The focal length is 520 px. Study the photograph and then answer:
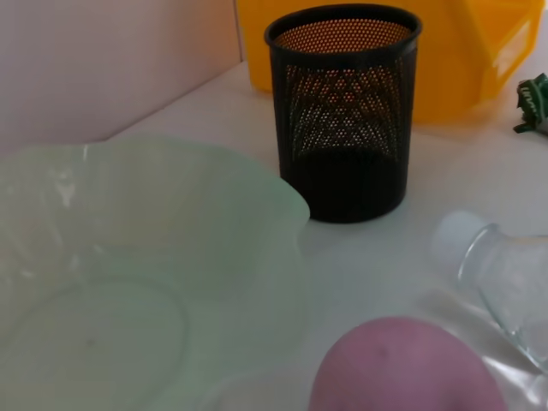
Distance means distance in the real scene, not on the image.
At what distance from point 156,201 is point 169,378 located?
116 mm

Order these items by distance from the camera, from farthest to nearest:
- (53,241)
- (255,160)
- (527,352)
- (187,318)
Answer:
(255,160) → (53,241) → (187,318) → (527,352)

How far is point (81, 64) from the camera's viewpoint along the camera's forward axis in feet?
1.256

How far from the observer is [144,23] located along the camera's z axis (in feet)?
1.378

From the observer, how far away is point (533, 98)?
0.368m

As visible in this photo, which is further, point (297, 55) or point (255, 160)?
point (255, 160)

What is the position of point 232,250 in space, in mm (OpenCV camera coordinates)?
(-20, 24, 290)

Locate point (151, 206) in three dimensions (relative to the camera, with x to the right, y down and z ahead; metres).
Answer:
(-0.069, -0.001, 0.310)

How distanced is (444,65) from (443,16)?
0.032 metres

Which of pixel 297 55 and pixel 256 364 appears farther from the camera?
pixel 297 55

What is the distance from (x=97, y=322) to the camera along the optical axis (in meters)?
0.256

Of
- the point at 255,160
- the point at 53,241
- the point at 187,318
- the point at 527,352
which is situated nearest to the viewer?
the point at 527,352

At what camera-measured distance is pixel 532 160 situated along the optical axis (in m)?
0.346

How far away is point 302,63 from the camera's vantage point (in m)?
0.256

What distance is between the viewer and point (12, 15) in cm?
33.2

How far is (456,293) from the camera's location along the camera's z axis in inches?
10.05

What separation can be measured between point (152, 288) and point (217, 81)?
0.278 meters

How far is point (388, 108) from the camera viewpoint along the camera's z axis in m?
0.273

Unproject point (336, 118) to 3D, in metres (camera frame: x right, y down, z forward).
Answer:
(0.035, -0.047, 0.271)

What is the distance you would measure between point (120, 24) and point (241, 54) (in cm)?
15.7

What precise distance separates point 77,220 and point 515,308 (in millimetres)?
233

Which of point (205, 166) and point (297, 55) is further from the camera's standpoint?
point (205, 166)

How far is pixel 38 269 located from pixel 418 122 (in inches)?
11.01
